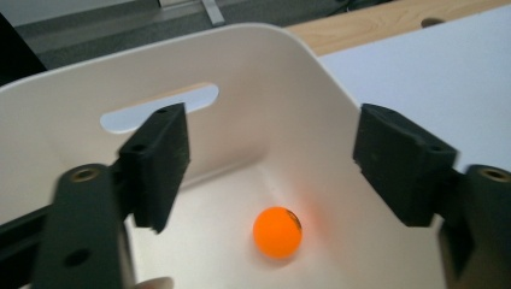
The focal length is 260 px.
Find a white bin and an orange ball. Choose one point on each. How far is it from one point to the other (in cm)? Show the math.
White bin: pixel (271, 135), depth ≈ 24.1 cm
Orange ball: pixel (277, 226), depth ≈ 22.4 cm
Difference in the image plane ≈ 7.9 cm
Depth difference = 24.1 - 22.4 = 1.7 cm
Total distance = sqrt(difference in the image plane^2 + depth difference^2) = sqrt(7.9^2 + 1.7^2) = 8.1 cm
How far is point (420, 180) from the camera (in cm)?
7.8
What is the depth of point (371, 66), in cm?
34.6
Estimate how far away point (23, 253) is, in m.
0.063
